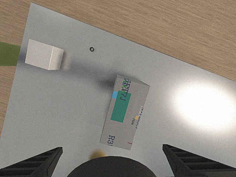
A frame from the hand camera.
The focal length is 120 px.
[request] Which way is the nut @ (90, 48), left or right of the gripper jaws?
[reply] Left
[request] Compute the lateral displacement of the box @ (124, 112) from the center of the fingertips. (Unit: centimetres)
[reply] Right by 2.0 centimetres
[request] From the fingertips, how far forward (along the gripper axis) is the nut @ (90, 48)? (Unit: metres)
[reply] 0.197 metres
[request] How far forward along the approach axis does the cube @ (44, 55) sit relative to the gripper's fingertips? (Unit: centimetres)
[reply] 15.2 centimetres
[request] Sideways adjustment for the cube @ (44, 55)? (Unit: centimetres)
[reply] Left by 14.5 centimetres
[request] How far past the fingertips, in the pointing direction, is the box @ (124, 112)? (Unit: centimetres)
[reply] 10.5 centimetres
